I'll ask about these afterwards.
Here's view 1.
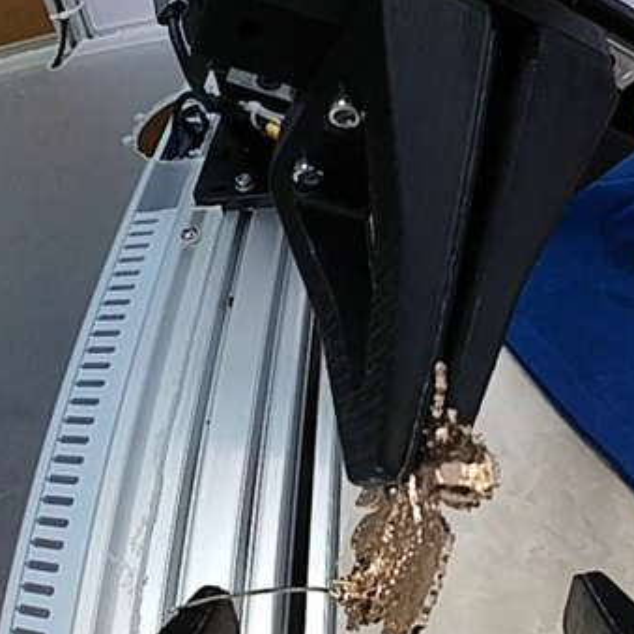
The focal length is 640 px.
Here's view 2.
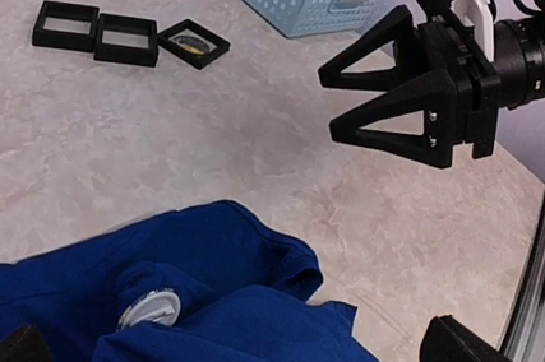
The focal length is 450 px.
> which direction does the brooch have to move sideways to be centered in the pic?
right
